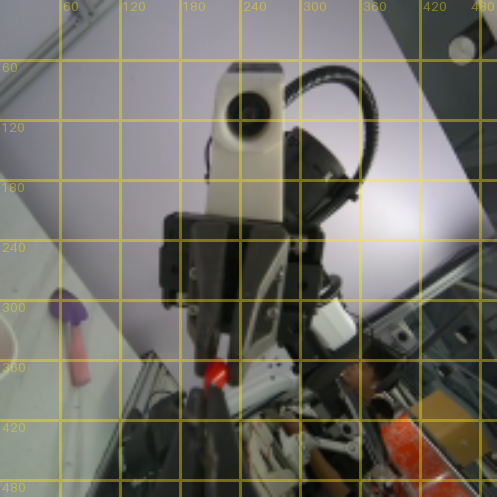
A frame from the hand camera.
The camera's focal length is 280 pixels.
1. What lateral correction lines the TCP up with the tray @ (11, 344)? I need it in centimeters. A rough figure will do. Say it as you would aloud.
twenty-six centimetres to the left
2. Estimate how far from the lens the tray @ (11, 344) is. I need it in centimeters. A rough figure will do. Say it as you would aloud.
thirty-six centimetres
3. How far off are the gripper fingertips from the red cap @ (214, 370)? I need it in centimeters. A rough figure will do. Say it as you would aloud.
one centimetre
